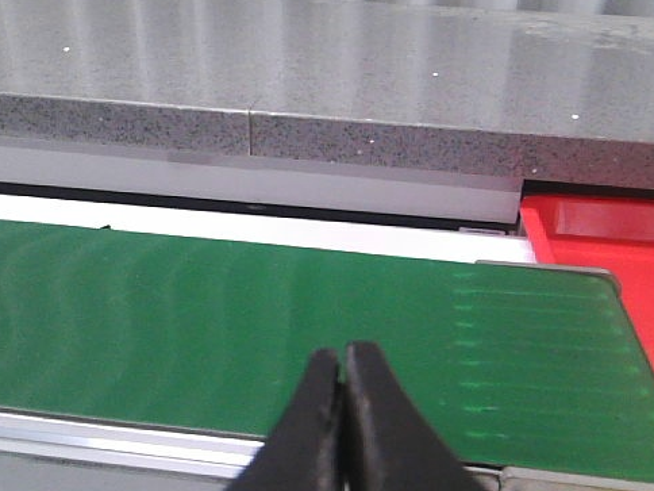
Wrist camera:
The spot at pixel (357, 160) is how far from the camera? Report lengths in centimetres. 52.1 centimetres.
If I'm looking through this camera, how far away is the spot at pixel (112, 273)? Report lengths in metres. 0.351 metres.
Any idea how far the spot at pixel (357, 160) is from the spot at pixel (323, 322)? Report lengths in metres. 0.230 metres.
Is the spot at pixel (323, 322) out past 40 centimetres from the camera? No.
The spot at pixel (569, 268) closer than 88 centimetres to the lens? Yes.
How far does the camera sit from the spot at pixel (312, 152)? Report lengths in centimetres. 52.4 centimetres.
